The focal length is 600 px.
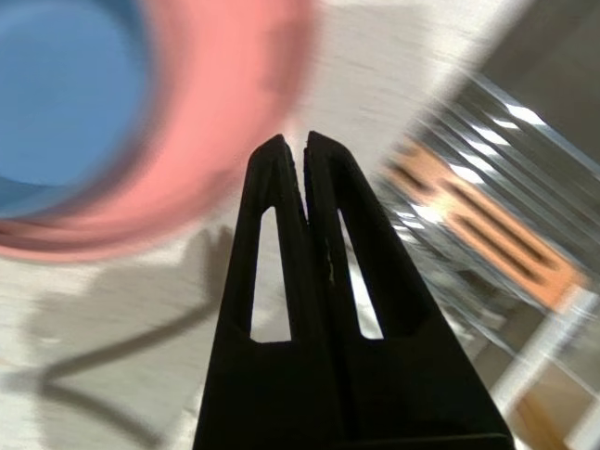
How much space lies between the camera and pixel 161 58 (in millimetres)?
258

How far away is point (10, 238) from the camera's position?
0.232 meters

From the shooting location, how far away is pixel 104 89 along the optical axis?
0.253m

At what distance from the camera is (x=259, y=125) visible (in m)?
0.255

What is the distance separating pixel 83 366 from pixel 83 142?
9.4 cm

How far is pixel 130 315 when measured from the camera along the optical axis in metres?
0.247

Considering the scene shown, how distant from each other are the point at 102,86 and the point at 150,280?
0.286ft

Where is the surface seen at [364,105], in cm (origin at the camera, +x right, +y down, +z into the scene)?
(2.7, -5.3, 26.1)

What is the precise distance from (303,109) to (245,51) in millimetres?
37

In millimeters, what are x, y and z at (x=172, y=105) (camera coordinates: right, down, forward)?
(-57, -53, 257)

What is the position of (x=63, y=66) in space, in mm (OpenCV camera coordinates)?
(-106, -71, 254)

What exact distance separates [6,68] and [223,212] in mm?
117

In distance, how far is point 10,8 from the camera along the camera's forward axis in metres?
0.254

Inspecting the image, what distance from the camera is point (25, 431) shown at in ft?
0.788

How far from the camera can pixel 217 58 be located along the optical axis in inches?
10.21

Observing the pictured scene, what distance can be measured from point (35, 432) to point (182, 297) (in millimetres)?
80

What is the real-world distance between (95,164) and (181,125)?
0.131 feet

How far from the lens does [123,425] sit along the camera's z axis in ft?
0.791
